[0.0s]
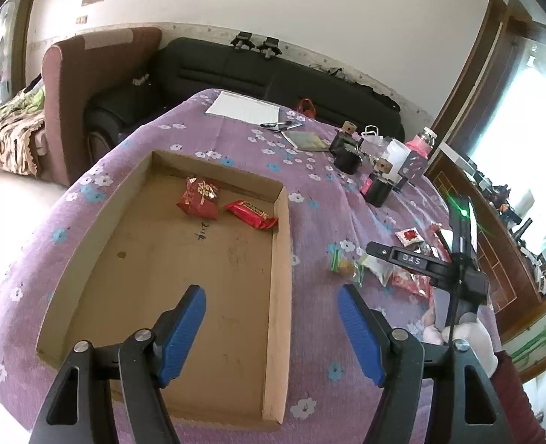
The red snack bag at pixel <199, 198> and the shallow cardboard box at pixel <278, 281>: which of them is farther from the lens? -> The red snack bag is more distant.
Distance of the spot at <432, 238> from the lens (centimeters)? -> Its depth is about 45.5 centimeters.
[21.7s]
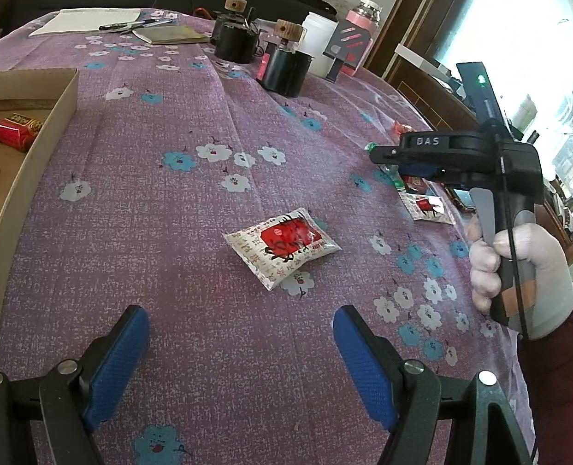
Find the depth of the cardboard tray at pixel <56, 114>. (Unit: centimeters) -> 12.0 centimeters or so.
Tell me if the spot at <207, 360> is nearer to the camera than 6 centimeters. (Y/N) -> N
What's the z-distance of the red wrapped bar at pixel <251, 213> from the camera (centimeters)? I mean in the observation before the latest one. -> Depth: 29.7 centimeters.
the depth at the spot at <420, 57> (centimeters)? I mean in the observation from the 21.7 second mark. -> Estimated at 104.7 centimeters.
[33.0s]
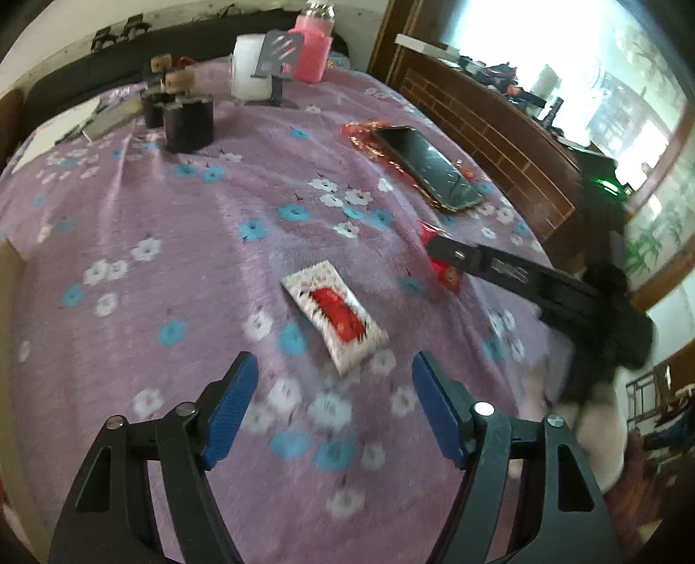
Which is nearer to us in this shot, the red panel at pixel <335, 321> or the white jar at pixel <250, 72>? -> Going with the red panel.
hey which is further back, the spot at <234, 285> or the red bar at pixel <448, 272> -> Farther: the red bar at pixel <448, 272>
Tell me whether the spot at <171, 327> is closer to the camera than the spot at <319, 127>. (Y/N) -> Y
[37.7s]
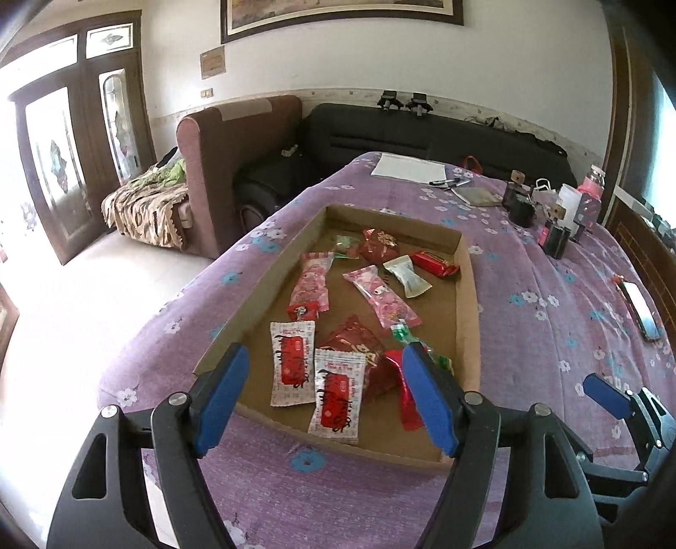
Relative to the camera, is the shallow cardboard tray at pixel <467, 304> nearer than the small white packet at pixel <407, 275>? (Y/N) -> Y
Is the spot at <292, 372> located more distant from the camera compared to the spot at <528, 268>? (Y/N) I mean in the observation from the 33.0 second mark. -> Y
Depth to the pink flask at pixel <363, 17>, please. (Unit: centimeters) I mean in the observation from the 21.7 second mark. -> 44.4 centimeters, roughly.
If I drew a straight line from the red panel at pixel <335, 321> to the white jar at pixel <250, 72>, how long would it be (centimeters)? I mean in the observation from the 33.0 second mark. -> Somewhere around 36.1 centimeters.
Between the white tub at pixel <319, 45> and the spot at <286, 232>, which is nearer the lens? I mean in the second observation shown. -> The spot at <286, 232> is closer to the camera.
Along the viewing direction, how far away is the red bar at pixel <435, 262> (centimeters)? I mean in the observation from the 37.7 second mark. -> About 30.3 centimeters.
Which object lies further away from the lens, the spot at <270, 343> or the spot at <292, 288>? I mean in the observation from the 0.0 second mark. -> The farther one is the spot at <292, 288>.
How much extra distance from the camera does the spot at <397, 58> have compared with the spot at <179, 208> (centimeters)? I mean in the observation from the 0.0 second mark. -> Roughly 100.2 centimeters farther from the camera.
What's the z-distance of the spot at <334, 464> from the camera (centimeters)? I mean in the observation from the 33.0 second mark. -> Around 12.9 centimeters.
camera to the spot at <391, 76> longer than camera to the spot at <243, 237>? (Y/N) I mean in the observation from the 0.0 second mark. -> Y
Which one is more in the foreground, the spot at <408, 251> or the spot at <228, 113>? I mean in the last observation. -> The nearer one is the spot at <408, 251>.
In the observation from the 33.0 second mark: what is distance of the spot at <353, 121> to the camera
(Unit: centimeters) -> Maybe 32.6 centimeters.
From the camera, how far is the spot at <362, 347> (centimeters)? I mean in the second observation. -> The spot at <362, 347> sits about 9.0 centimeters away.
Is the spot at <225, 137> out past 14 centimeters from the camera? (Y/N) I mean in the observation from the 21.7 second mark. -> Y
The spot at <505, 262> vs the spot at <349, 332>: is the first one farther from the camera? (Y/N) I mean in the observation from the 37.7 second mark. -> Y
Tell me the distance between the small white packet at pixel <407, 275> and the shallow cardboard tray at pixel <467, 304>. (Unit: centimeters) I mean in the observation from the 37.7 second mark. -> roughly 7.5 centimeters
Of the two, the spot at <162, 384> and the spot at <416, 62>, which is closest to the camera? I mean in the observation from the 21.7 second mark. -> The spot at <162, 384> is nearer the lens.
